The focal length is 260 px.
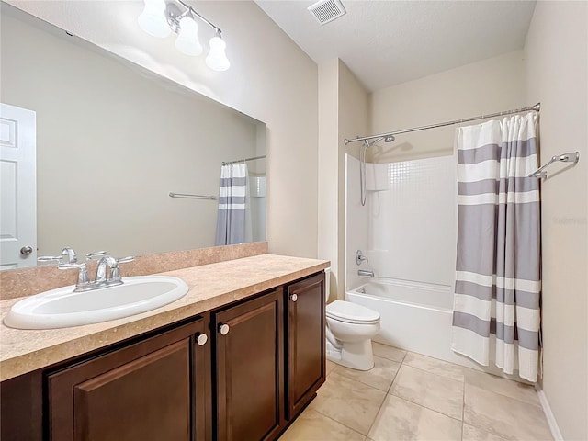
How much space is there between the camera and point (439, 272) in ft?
8.73

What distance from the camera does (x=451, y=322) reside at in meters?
2.07

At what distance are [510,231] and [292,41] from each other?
87.7 inches

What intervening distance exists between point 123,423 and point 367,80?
3.24 meters

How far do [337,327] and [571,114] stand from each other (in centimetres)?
176

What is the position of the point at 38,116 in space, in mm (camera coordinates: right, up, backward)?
(-931, 379, -945)

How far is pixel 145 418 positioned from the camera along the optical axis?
2.40 feet

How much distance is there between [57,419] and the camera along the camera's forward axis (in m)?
0.58

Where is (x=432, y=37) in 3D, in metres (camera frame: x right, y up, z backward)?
(1.15, 1.52, -2.16)

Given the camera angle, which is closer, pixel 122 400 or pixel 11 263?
pixel 122 400

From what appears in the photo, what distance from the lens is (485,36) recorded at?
2148 mm

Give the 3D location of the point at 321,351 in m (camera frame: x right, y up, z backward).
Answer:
(0.16, -0.79, -1.57)

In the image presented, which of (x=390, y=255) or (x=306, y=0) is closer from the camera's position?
(x=306, y=0)

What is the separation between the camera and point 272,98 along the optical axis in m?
2.00

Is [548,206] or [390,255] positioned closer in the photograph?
[548,206]

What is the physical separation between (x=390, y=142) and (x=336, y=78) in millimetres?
987

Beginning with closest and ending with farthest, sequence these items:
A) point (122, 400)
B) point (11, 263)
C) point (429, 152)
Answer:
point (122, 400)
point (11, 263)
point (429, 152)

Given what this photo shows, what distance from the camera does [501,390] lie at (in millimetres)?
1727

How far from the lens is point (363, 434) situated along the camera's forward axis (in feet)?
4.51

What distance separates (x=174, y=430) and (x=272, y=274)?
65 centimetres

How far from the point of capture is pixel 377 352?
7.29 ft

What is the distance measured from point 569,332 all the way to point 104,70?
94.9 inches

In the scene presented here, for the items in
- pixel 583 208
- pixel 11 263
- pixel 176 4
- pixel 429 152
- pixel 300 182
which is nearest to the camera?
pixel 11 263
